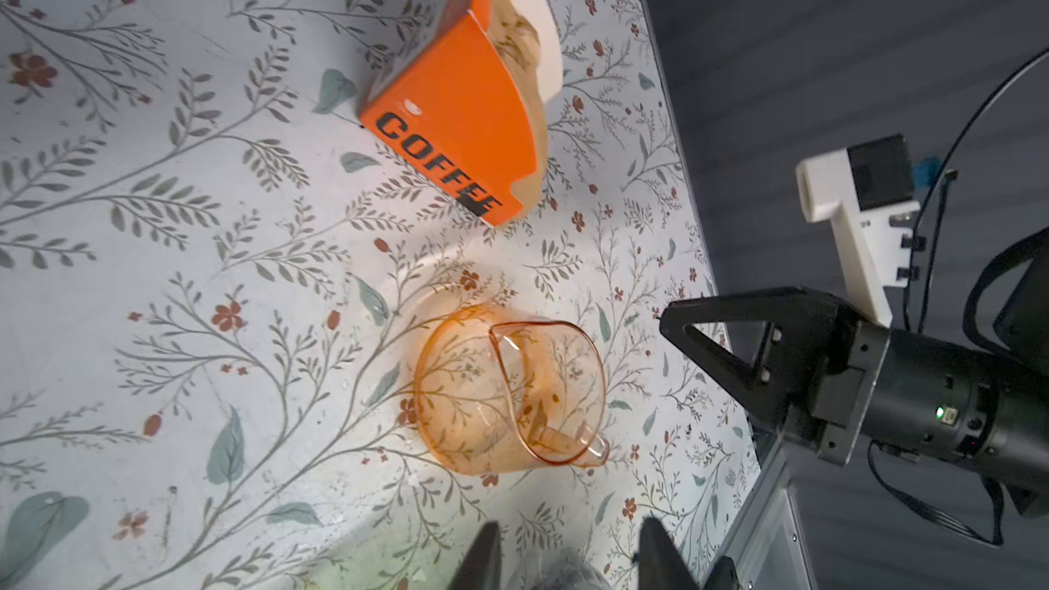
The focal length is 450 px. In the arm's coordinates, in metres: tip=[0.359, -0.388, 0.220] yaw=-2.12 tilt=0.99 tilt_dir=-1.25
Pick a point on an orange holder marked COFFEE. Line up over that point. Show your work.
Orange holder marked COFFEE: pixel (462, 114)
Where the gripper would land: (287, 461)
Gap right in the image ~ 0.043 m
Gap up in the image ~ 0.168 m
Image right, in the arm's axes = (cos(yaw), sin(yaw)) = (cos(-2.12), sin(-2.12)) = (-0.522, -0.853)
Image up, in the arm's axes = (-sin(yaw), cos(yaw)) = (0.853, -0.522)
Move = gap right * image right + gap up * image up = 0.043 * (-0.522, -0.853) + 0.168 * (0.853, -0.522) = (0.121, -0.124) m
New position = tip + move = (0.359, -0.388) + (0.121, -0.124) = (0.480, -0.512) m
Length of the move = sqrt(0.121**2 + (-0.124)**2) = 0.173 m
Lined up already (within 0.02 m)? 0.173 >= 0.02, so no
